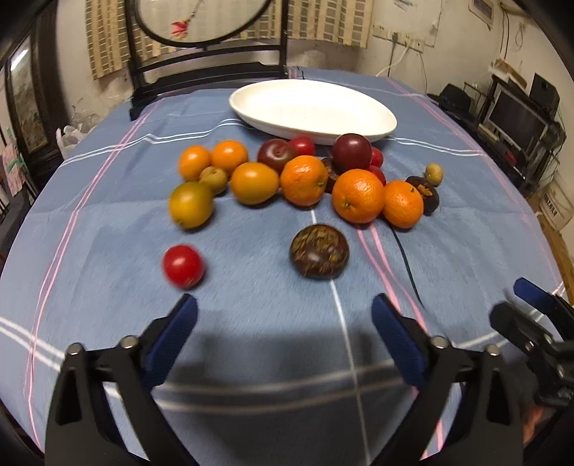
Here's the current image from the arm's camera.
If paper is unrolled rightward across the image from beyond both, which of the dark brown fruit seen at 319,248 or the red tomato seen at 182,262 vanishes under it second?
The dark brown fruit
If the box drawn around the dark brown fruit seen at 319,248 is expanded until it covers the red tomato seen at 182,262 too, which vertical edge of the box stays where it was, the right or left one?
Right
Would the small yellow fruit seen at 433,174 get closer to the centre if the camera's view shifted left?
No
